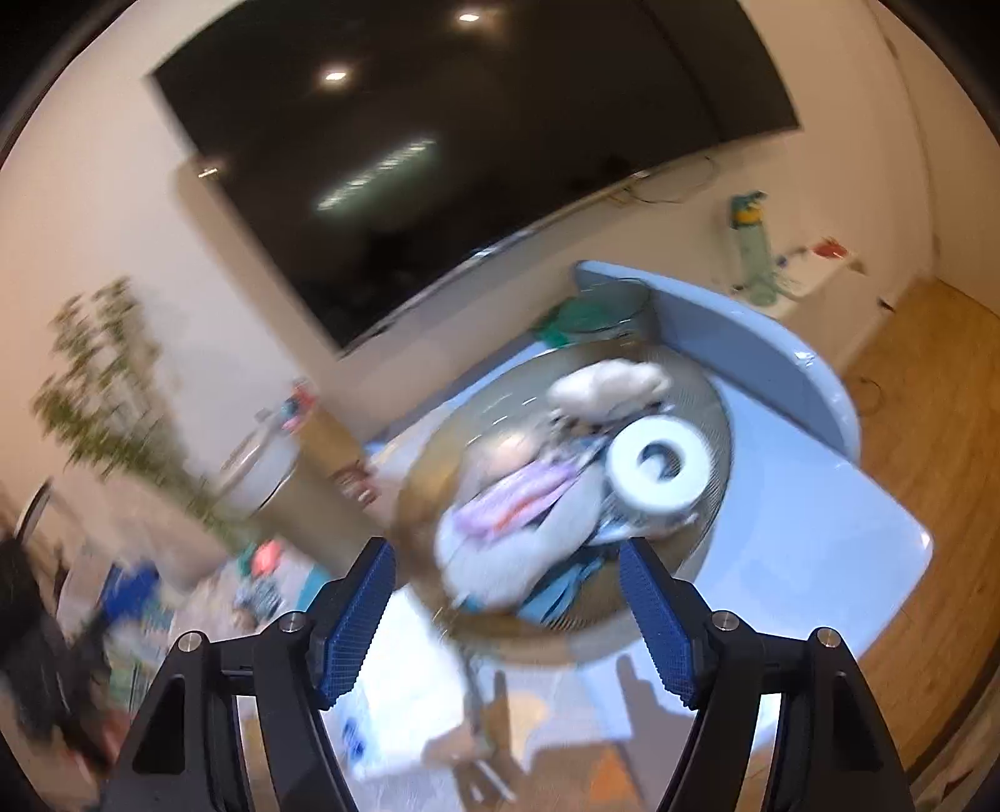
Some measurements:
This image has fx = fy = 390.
For the white plush toy versus the pen holder, closer to the camera is the white plush toy.
The width of the white plush toy is 4.4 centimeters.
The 3D distance between the pen holder at pixel (325, 424) and the large dark screen at pixel (475, 143) comes to 41.9 centimeters.
